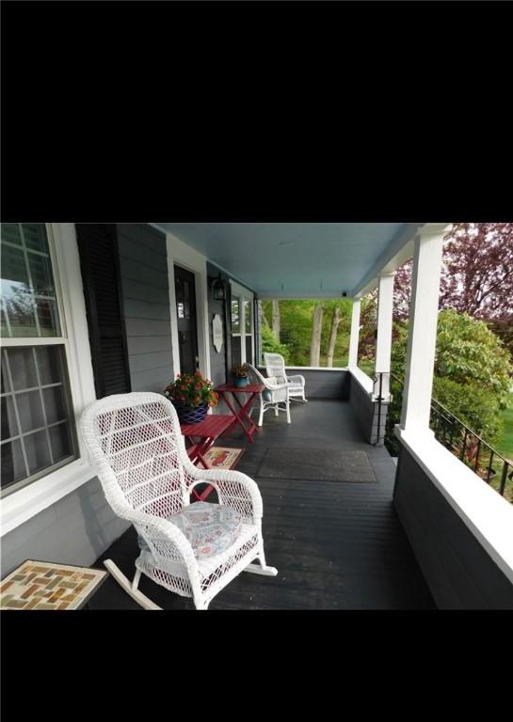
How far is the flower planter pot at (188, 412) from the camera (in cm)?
234.9
